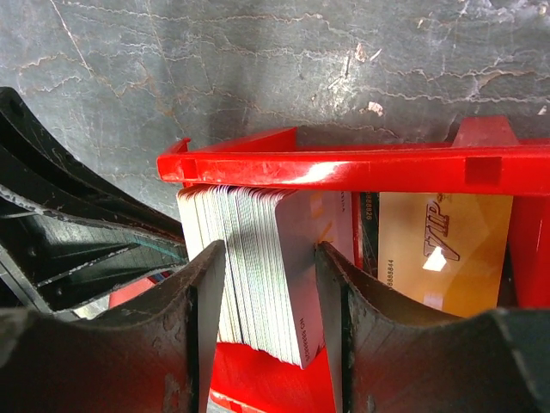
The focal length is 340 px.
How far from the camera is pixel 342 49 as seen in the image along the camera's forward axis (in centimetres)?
15.6

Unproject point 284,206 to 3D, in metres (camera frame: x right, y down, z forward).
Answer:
(0.004, -0.001, 0.134)

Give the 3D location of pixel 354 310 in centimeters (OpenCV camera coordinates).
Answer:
(1.9, 2.5, 8.1)

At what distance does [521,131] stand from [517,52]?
0.03 meters

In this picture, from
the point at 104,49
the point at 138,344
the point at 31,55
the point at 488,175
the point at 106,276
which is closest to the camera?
the point at 138,344

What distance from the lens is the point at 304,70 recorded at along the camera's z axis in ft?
0.55

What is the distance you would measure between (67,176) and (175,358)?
0.417 ft

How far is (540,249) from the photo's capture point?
12.9cm

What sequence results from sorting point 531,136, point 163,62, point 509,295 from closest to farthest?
point 531,136, point 509,295, point 163,62

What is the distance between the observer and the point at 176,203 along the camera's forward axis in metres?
0.25

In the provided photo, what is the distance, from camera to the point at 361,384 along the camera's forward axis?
0.08 m

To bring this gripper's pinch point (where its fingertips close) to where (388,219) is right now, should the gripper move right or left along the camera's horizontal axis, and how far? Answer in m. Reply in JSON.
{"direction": "right", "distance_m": 0.060}

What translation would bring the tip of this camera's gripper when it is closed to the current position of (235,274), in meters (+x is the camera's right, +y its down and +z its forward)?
(-0.016, 0.014, 0.009)

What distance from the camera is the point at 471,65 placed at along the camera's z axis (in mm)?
134

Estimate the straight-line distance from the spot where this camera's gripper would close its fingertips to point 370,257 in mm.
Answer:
64

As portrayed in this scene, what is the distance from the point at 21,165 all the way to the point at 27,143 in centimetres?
1.6

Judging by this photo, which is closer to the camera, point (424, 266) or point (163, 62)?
point (424, 266)

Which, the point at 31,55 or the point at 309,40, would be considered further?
the point at 31,55

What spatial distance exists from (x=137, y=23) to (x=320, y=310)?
203 millimetres

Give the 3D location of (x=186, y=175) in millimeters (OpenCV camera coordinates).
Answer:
(-33, -12, 127)

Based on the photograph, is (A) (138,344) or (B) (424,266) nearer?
(A) (138,344)

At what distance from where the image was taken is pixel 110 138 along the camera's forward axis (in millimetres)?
261

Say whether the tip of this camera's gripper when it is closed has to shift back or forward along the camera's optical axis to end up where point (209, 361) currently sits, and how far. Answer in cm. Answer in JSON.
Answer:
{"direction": "back", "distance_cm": 3.6}

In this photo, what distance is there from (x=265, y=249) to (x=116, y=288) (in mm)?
94

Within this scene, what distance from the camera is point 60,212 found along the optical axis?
0.14m

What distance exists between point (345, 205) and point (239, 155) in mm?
74

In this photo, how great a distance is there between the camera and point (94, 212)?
0.521ft
